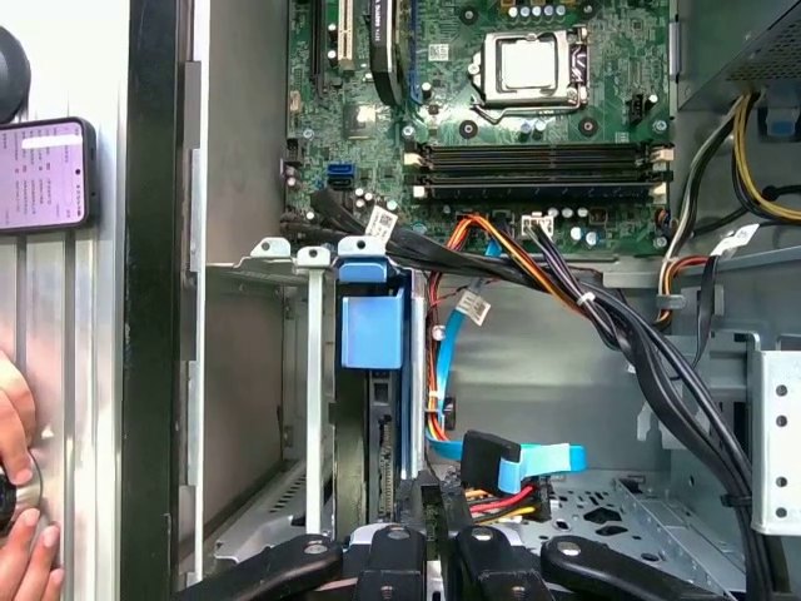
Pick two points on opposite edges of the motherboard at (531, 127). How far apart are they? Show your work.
Actual span ≈ 24.5 cm
Edge pixels: (288, 127), (670, 127)
Span in the image = 670 - 288 = 382 px
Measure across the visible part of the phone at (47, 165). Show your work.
Actual span ≈ 7.9 cm
Edge pixels: (46, 121), (49, 230)
Span in the image = sqrt((49 - 46)^2 + (230 - 121)^2) = 109 px
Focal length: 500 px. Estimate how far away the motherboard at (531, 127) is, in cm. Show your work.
Distance from the camera = focal length * actual span / span in the image = 500 * 24.5 / 382 = 32.1 cm
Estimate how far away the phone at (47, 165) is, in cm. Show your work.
Distance from the camera = focal length * actual span / span in the image = 500 * 7.9 / 109 = 36.2 cm
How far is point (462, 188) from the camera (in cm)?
29.7
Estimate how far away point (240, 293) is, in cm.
26.8
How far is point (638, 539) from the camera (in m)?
0.25
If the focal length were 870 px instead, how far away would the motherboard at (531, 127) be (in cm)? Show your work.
Distance from the camera = focal length * actual span / span in the image = 870 * 24.5 / 382 = 55.8 cm
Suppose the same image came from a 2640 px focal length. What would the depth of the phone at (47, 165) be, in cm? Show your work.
Distance from the camera = focal length * actual span / span in the image = 2640 * 7.9 / 109 = 191.3 cm
